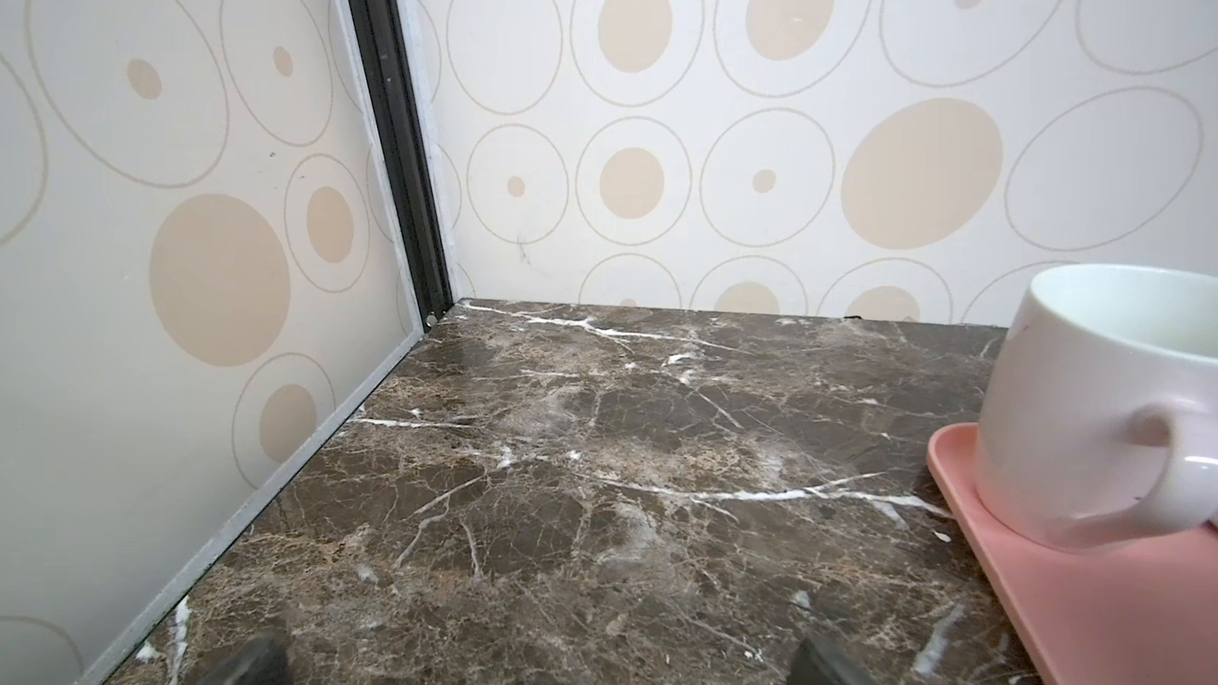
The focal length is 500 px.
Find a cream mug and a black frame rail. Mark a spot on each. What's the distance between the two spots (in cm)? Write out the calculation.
Cream mug: pixel (1117, 442), depth ≈ 18.1 cm
Black frame rail: pixel (383, 36), depth ≈ 42.1 cm
Offset in the image plane ≈ 45.0 cm
Depth offset = 42.1 - 18.1 = 24.0 cm
Straight-line distance = √(offset in the image plane² + depth offset²) = √(45.0² + 24.0²) = 51.0 cm
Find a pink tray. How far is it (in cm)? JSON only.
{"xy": [1127, 650], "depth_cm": 18.8}
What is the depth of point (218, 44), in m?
0.313
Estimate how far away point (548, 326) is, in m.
0.451
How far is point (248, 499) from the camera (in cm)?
36.2
